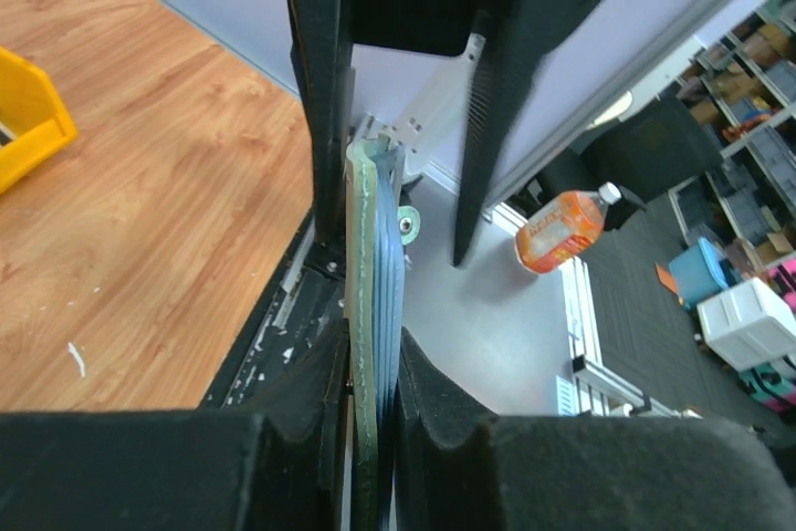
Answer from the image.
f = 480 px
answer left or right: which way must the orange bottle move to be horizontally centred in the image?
Left.
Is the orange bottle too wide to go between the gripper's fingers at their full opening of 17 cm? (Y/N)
N.
